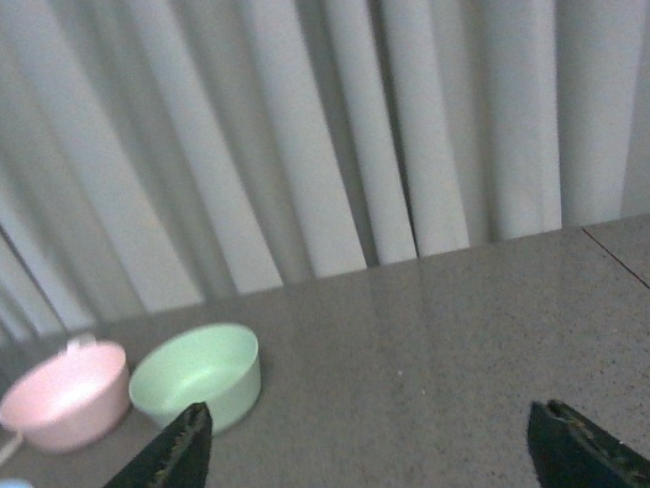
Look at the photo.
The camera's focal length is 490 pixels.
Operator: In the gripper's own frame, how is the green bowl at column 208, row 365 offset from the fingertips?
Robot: Left by 0.115 m / down by 0.230 m / forward by 0.317 m
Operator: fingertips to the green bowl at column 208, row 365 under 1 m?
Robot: Yes
